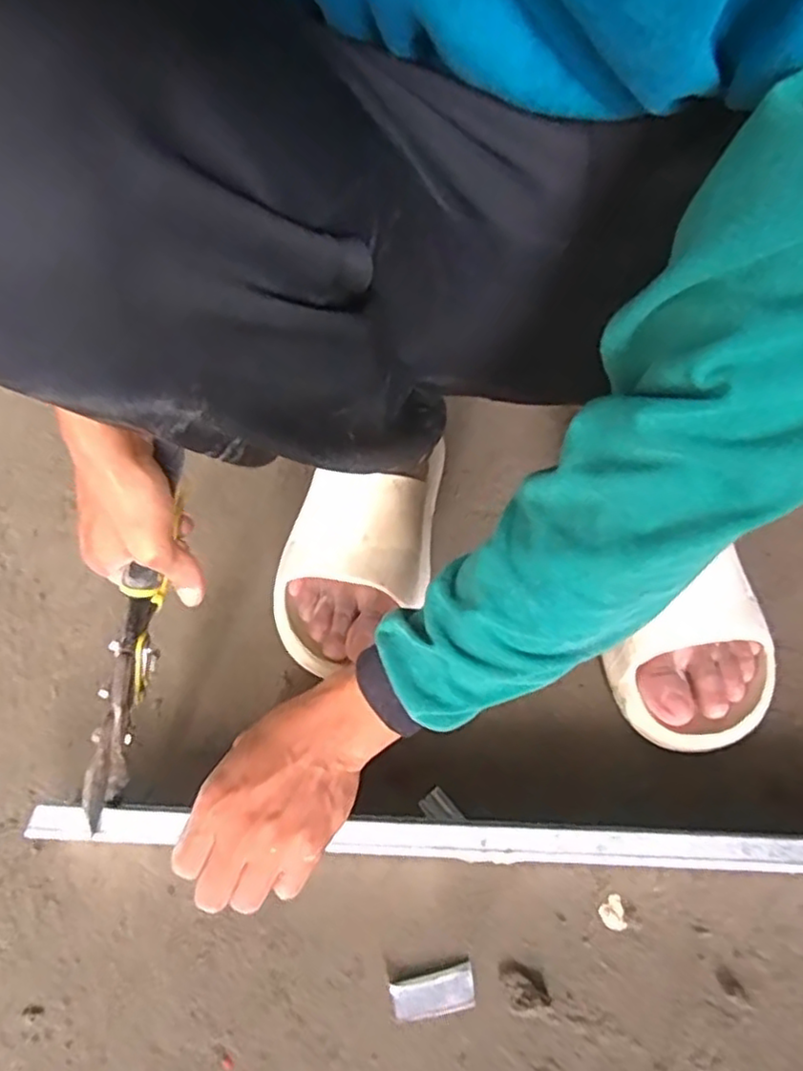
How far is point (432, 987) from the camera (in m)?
0.388
